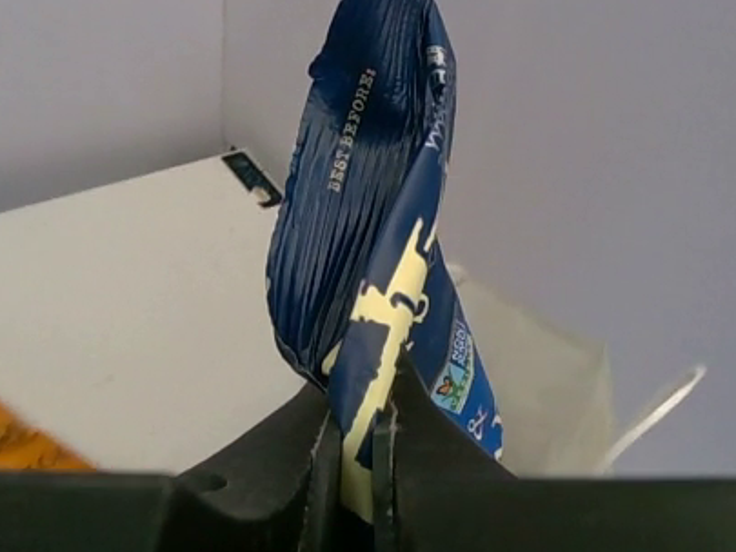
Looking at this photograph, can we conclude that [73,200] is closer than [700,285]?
No

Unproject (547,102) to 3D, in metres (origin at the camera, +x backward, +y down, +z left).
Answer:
(-0.509, -0.125, -0.130)

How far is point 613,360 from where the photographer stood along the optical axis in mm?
543

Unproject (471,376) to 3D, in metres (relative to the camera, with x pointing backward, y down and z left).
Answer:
(-0.148, 0.021, -0.022)

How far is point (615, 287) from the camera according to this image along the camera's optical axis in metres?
0.52

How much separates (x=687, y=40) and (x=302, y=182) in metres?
0.38

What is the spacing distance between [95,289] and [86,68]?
24.4 cm

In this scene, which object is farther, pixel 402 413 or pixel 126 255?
pixel 126 255

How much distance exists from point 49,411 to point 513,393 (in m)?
0.40

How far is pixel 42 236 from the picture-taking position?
0.76 m

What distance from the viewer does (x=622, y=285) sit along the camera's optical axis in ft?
1.67

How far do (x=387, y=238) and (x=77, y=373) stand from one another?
2.040 ft

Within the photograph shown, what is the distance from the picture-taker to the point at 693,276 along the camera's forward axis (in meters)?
0.46

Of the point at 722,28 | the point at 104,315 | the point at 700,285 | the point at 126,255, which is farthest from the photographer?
the point at 126,255

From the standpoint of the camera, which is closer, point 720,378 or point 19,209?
point 720,378

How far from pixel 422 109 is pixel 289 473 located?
0.06m

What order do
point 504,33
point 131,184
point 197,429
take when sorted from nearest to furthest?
point 504,33 < point 197,429 < point 131,184

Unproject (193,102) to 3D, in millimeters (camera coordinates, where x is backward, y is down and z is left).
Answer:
(-885, -213, 214)

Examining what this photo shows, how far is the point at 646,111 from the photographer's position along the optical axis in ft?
1.46

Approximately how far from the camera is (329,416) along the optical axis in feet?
0.33

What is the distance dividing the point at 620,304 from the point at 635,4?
210mm

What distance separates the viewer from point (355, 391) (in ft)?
0.32

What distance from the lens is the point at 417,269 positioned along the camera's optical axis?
0.323ft
